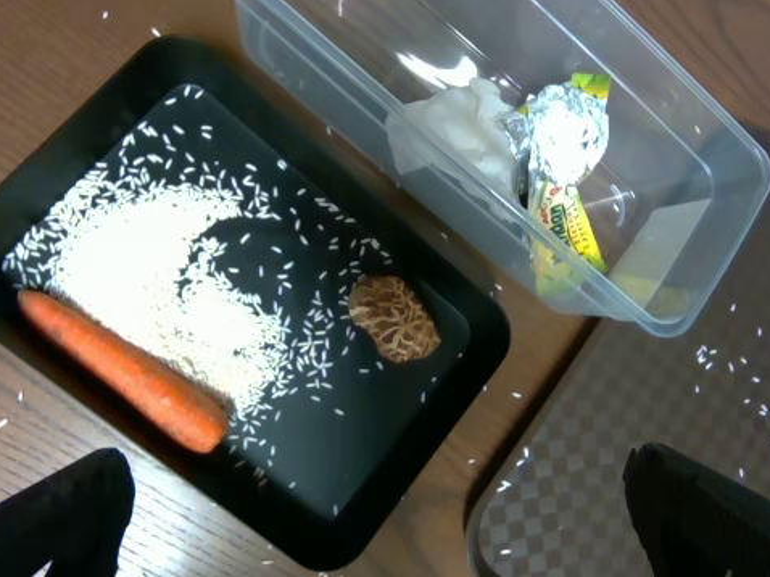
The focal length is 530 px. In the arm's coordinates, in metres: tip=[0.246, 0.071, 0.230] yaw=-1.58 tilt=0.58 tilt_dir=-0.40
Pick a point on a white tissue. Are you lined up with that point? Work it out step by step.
White tissue: pixel (461, 115)
Where the gripper would land: (285, 369)
Offset right in the image ≈ 0.108 m
Offset up in the image ≈ 0.165 m
Image right, in the arm's axes = (cos(yaw), sin(yaw)) = (cos(-1.58), sin(-1.58)) = (-0.009, -1.000)
Image up, in the arm's axes = (-sin(yaw), cos(yaw)) = (1.000, -0.009)
Move = offset right · image right + offset up · image up = 0.108 · (-0.009, -1.000) + 0.165 · (1.000, -0.009) = (0.164, -0.109) m
Target = tip + move = (0.246, 0.071) + (0.164, -0.109) = (0.410, -0.038) m
Distance to move = √(0.164² + (-0.109)²) = 0.197 m
Lined up (within 0.02 m)? 0.197 ≥ 0.02, so no
